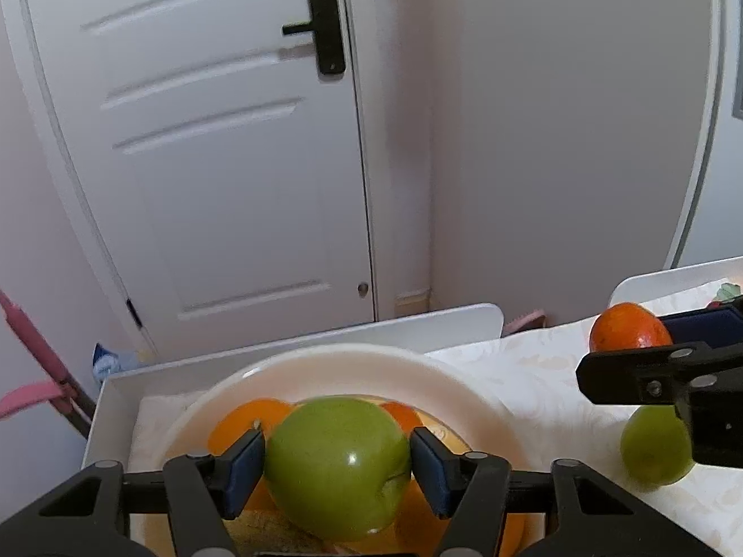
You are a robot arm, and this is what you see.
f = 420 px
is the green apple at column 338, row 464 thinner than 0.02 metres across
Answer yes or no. No.
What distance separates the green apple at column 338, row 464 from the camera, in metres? The camera is 0.121 metres from the green apple at column 338, row 464.
